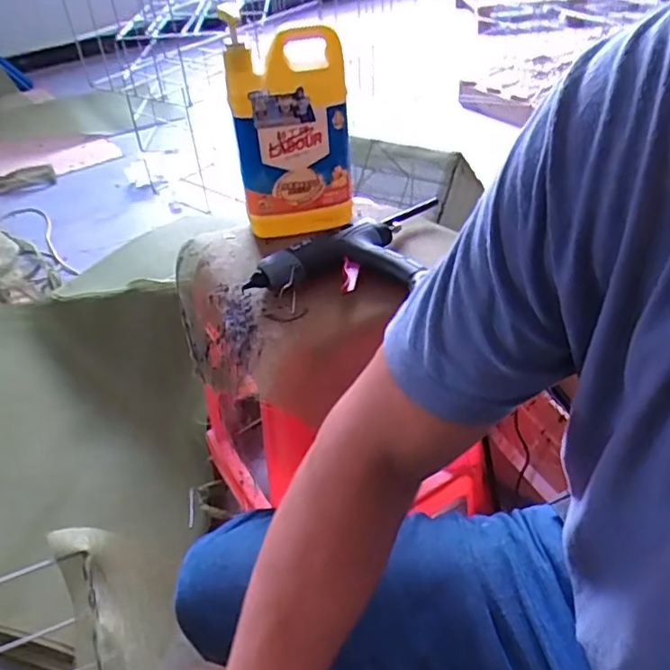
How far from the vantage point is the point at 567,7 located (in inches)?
92.67

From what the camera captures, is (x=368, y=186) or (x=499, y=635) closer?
(x=499, y=635)

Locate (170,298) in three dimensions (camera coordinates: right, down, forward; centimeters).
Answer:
(-31.9, -7.1, 117.5)

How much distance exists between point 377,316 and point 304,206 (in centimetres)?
20.6

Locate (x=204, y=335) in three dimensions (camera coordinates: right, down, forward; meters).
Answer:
(-0.163, 0.001, 0.757)

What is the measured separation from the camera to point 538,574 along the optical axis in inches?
19.30

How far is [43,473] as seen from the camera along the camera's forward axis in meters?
1.082

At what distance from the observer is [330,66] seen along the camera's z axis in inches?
28.35

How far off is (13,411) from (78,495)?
231 millimetres

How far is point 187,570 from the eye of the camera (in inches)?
23.09

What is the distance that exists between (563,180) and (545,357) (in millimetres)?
103

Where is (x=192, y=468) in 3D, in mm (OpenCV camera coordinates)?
(-251, 235, 1065)

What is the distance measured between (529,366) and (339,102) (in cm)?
50.3

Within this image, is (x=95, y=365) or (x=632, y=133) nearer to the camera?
(x=632, y=133)

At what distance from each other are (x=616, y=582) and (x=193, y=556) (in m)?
0.398

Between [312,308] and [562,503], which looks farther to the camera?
[312,308]

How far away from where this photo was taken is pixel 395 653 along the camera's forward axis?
0.497m

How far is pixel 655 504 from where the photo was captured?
0.306 m

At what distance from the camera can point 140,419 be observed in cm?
114.0

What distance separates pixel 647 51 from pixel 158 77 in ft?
6.042

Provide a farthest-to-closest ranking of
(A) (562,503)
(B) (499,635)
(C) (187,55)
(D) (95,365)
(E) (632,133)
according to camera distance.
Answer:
1. (C) (187,55)
2. (D) (95,365)
3. (A) (562,503)
4. (B) (499,635)
5. (E) (632,133)

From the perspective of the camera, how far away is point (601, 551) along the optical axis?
1.227 ft

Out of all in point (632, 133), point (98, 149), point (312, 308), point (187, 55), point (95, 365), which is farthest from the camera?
point (98, 149)
